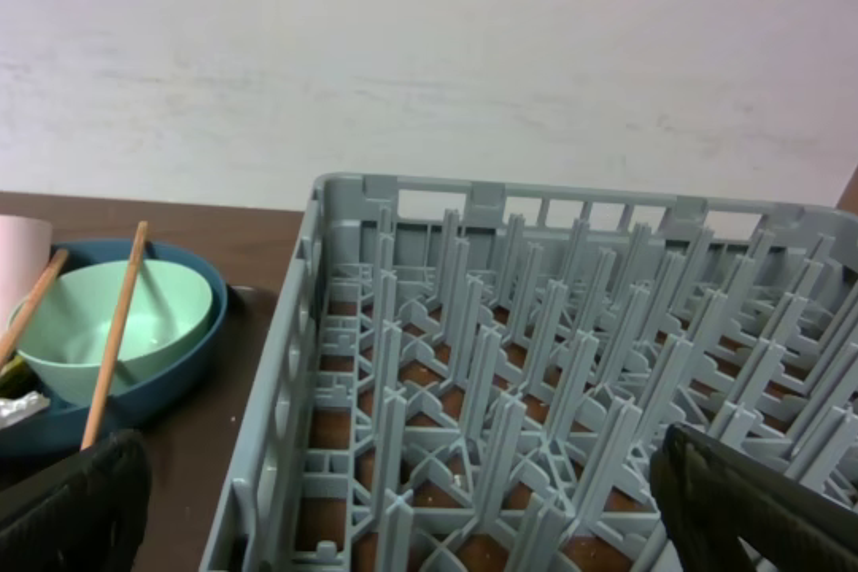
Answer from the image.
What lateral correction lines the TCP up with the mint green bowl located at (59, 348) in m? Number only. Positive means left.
0.225
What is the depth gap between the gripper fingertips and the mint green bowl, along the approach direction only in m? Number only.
0.221
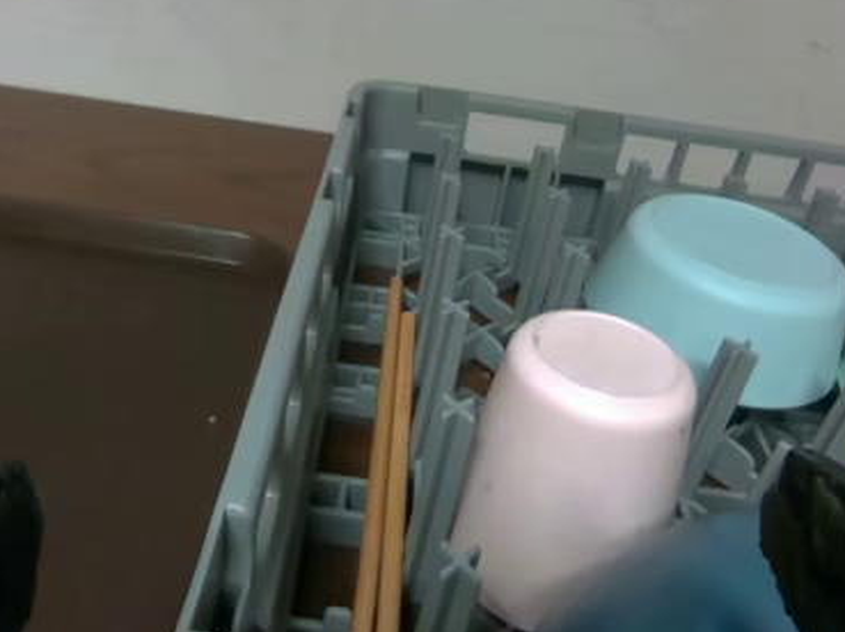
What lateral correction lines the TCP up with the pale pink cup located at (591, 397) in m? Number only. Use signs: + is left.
-0.056
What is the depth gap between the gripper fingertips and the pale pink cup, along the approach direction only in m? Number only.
0.099
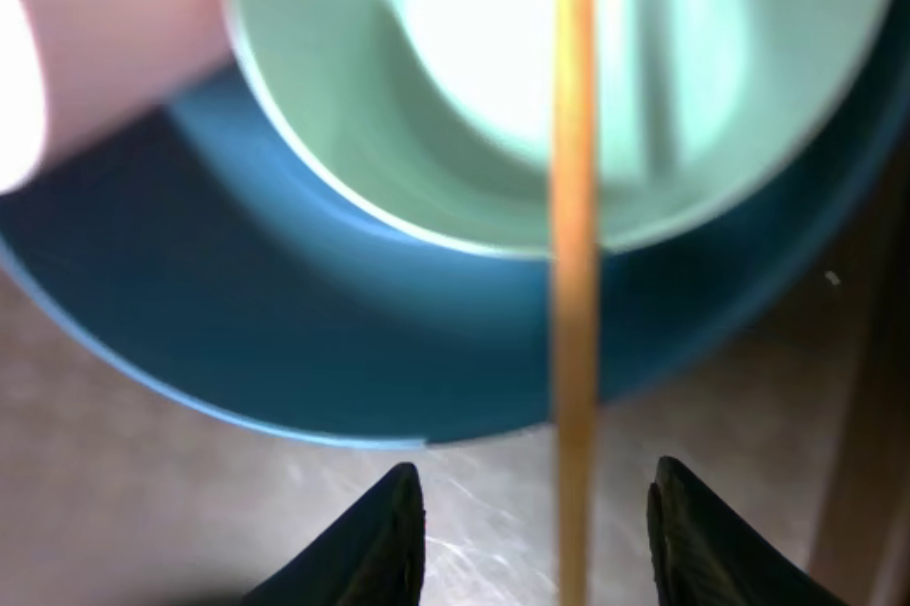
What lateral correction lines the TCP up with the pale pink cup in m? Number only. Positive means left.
0.067
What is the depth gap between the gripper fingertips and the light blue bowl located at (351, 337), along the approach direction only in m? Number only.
0.046
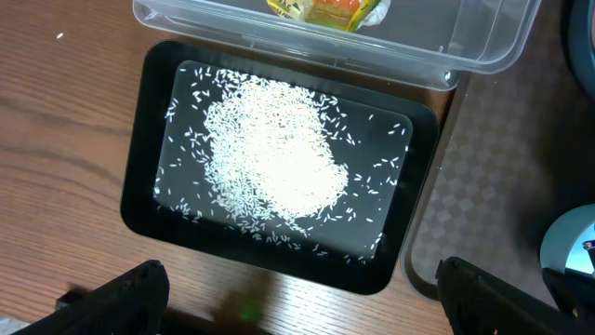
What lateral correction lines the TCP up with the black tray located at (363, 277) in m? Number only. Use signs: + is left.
-0.066
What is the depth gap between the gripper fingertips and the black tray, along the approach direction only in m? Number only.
0.160
